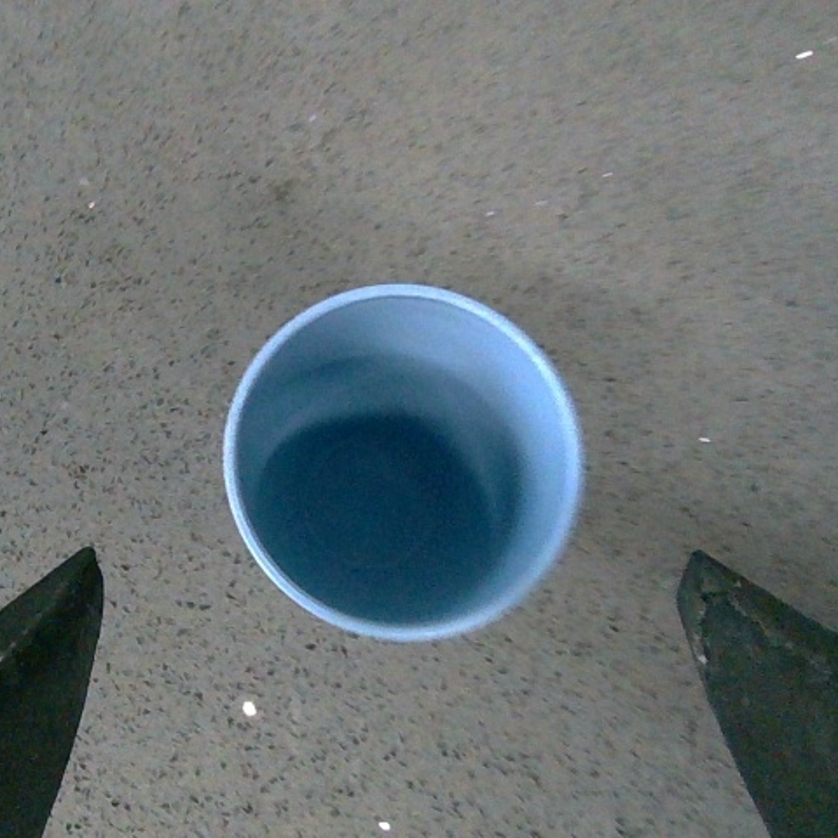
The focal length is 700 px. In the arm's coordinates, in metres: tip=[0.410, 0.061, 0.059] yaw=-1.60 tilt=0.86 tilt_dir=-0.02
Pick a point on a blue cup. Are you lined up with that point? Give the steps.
Blue cup: pixel (402, 449)
Where the gripper would land, going straight down: (362, 602)
Gap right in the picture ≈ 0.021 m
Gap up in the picture ≈ 0.064 m
Picture right, in the arm's axes = (cos(yaw), sin(yaw)) = (cos(-1.60), sin(-1.60)) = (-0.029, -1.000)
Picture up, in the arm's axes = (-sin(yaw), cos(yaw)) = (1.000, -0.029)
Move = gap right × picture right + gap up × picture up = 0.021 × (-0.029, -1.000) + 0.064 × (1.000, -0.029) = (0.063, -0.023) m
New position = tip + move = (0.410, 0.061) + (0.063, -0.023) = (0.473, 0.038) m
Length of the move = √(0.063² + (-0.023)²) = 0.067 m
Lined up (within 0.02 m)? 0.067 ≥ 0.02, so no
